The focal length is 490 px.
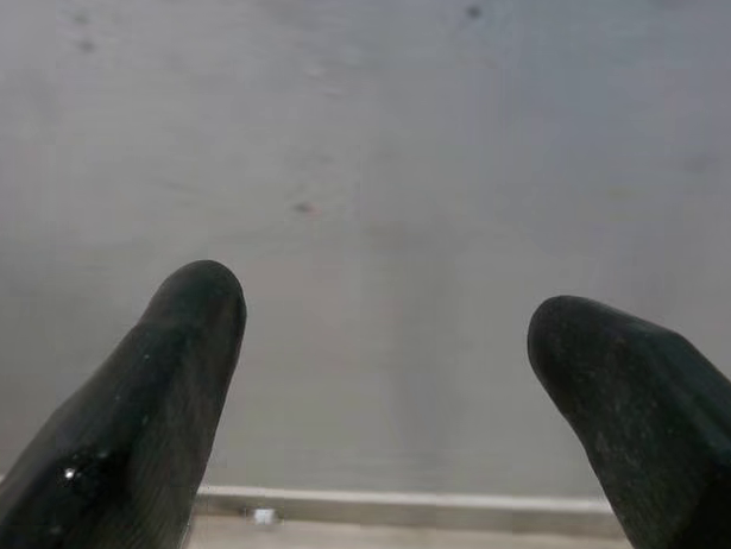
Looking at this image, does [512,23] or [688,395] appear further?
[512,23]

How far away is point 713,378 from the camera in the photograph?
6.5 centimetres

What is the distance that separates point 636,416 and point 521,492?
0.828m

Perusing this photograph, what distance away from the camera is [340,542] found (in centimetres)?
83.6

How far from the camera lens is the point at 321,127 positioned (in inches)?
18.13

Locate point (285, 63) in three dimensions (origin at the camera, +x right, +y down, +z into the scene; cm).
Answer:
(-7.2, -18.9, 43.0)

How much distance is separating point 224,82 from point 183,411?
43.5 centimetres

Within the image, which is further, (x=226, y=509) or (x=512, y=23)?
(x=226, y=509)

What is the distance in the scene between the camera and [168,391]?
0.206ft

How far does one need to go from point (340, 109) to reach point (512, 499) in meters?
0.692

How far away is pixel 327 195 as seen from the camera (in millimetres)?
501

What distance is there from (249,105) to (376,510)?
698mm

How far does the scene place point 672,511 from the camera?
63 millimetres

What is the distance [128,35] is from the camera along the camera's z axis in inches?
16.64

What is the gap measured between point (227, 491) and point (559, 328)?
34.74 inches

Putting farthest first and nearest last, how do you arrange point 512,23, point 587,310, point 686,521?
point 512,23 > point 587,310 > point 686,521

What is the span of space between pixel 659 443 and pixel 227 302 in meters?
0.074

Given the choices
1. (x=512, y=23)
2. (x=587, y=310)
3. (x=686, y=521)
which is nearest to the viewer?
(x=686, y=521)

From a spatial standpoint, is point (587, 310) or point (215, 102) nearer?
point (587, 310)

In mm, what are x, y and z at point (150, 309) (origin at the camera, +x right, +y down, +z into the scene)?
(-36, 6, 81)

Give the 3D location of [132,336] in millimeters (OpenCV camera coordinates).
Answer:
(-35, 9, 71)

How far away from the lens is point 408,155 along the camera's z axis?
0.470 m

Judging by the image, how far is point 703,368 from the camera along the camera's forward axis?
0.066 m
